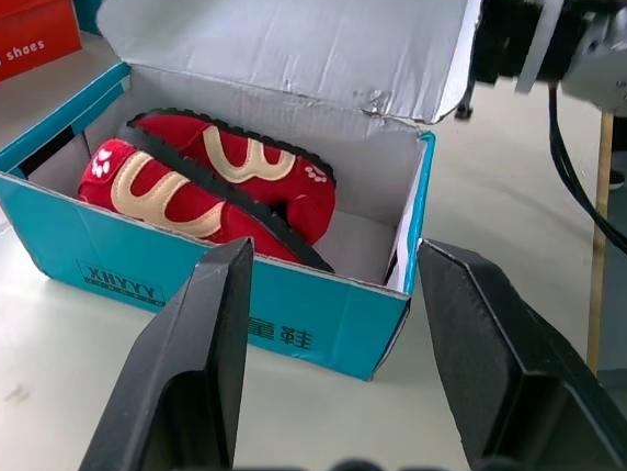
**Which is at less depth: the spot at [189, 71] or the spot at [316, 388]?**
The spot at [316, 388]

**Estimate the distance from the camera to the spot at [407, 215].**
24.2 cm

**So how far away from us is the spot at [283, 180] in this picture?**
25.4 cm

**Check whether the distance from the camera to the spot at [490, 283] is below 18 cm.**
Yes

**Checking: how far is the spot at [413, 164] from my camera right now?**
26.2 cm

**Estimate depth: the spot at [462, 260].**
8.0 cm

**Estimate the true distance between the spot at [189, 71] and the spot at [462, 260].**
24.0 cm

